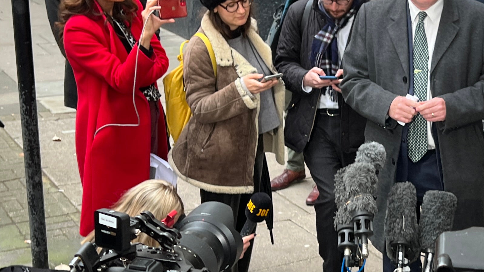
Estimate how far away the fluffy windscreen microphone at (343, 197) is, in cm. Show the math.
Edges: (346, 165), (346, 225)
Real size across the line of sight ≈ 22.3 cm
Size in the image = 225 - 165 = 60 px
Focal length ≈ 850 px
Distance = focal length * real size / size in the image = 850 * 22.3 / 60 = 315.9 cm
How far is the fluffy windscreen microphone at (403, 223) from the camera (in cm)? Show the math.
Edges: (407, 181), (409, 261)
Real size across the line of sight ≈ 31.8 cm
Size in the image = sqrt((409 - 407)^2 + (261 - 181)^2) = 80 px
Distance = focal length * real size / size in the image = 850 * 31.8 / 80 = 337.9 cm
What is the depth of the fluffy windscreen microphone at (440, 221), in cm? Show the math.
Edges: (441, 190), (428, 252)
Real size across the line of sight ≈ 26.3 cm
Size in the image = sqrt((441 - 428)^2 + (252 - 190)^2) = 63 px
Distance = focal length * real size / size in the image = 850 * 26.3 / 63 = 354.8 cm
